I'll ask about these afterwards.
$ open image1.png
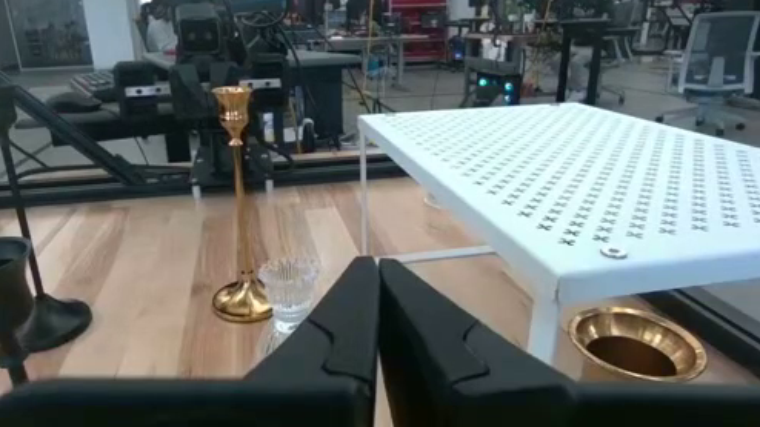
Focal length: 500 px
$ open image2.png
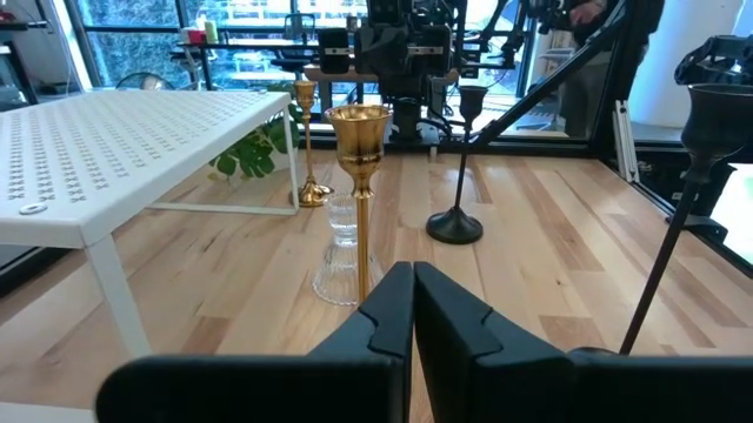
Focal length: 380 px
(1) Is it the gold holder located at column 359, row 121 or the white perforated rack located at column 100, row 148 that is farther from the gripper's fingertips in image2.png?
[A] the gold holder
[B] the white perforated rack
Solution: [B] the white perforated rack
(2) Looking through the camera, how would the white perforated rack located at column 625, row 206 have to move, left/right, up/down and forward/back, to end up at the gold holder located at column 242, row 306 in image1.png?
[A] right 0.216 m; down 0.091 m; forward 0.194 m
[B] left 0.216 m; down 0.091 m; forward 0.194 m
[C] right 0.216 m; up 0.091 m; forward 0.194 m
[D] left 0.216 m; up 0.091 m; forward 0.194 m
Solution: [B] left 0.216 m; down 0.091 m; forward 0.194 m
